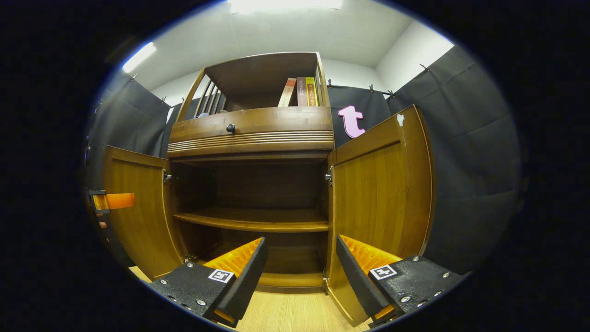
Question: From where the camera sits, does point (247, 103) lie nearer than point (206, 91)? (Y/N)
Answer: N.

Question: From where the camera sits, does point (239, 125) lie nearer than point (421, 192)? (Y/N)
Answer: N.

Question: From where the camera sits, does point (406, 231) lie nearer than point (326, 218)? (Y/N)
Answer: Y.

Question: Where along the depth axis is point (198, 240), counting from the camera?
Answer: 0.511 meters, roughly.

